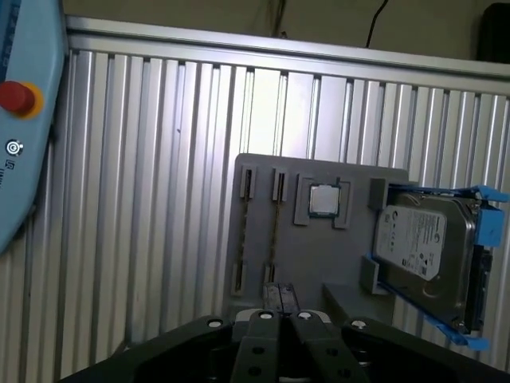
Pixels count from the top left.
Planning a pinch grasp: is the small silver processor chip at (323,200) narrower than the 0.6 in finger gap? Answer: no
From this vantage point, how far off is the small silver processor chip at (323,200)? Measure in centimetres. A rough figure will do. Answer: The depth is 36 cm.
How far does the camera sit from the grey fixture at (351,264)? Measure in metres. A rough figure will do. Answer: Roughly 0.37 m from the viewpoint.
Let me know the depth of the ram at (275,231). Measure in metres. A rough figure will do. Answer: Approximately 0.36 m.
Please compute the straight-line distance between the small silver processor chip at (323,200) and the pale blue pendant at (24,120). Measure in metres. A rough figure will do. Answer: Looks like 0.33 m.
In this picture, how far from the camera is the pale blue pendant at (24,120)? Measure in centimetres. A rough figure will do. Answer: About 32 cm.
